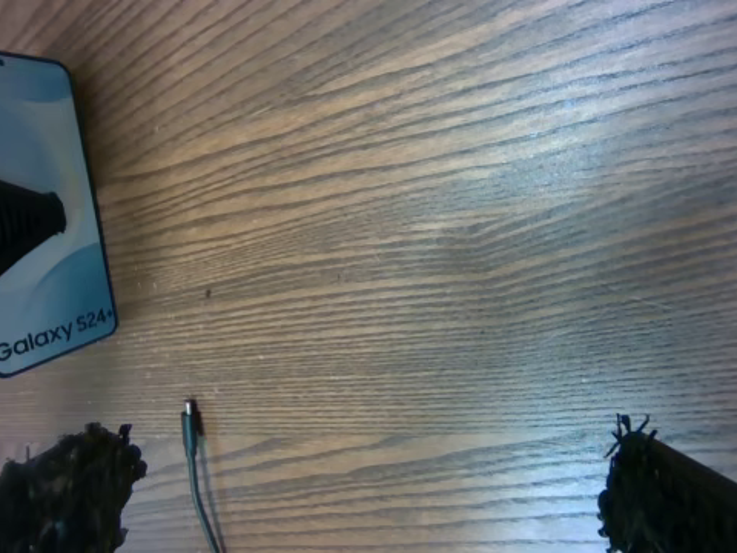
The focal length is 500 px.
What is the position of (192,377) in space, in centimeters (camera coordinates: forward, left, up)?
(29.1, 10.2, -5.8)

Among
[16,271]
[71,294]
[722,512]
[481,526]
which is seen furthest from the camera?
[71,294]

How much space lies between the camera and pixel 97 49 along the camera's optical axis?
0.27 metres

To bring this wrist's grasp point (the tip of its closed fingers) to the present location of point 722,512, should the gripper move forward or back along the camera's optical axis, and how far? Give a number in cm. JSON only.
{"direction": "back", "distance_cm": 2.9}

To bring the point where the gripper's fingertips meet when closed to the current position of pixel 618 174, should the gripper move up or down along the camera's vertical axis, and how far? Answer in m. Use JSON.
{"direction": "up", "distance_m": 0.070}

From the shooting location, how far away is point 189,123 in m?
0.25

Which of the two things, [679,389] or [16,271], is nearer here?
[679,389]

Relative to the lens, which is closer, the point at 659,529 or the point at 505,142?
the point at 659,529

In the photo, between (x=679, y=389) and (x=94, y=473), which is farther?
(x=679, y=389)

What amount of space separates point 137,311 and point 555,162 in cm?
24.6

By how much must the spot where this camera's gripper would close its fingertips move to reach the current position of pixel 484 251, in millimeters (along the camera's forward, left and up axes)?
(105, -46, 45)

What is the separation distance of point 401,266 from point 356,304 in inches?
1.18

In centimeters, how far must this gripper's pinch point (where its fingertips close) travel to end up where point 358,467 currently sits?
16.9

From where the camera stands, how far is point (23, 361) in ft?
0.85

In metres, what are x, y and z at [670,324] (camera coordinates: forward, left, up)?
(0.176, -0.108, -0.017)

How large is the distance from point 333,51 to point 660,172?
0.444ft

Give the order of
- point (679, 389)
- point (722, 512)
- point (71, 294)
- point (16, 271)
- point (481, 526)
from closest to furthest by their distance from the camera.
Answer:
point (722, 512)
point (679, 389)
point (481, 526)
point (16, 271)
point (71, 294)

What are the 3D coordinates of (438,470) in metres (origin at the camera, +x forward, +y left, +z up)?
(0.232, -0.033, -0.091)

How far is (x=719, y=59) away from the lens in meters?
0.15

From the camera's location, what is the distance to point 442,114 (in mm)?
195

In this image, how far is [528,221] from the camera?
0.19 metres

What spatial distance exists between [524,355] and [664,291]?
0.06 m

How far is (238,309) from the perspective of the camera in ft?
0.87

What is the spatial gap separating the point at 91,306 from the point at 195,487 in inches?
4.87

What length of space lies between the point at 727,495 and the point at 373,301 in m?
0.17

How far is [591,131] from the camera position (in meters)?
0.17

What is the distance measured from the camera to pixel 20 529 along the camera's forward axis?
0.217ft
